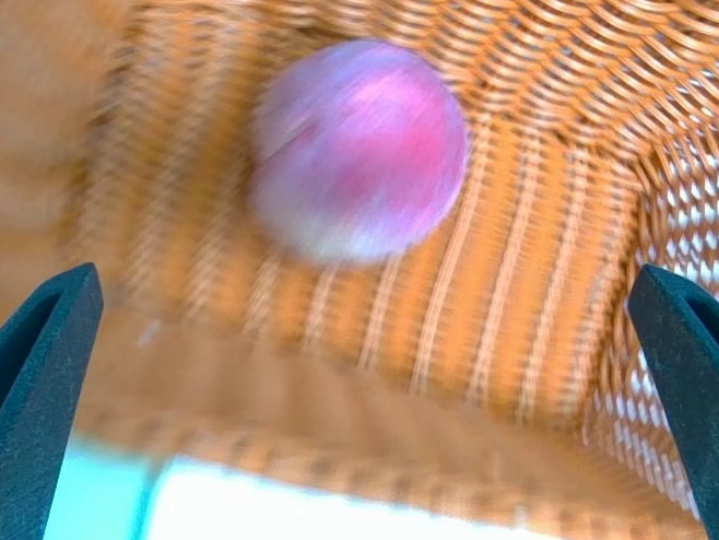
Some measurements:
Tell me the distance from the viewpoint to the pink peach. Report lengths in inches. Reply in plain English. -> I'd say 8.6 inches.
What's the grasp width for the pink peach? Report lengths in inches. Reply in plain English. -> Approximately 2.8 inches.
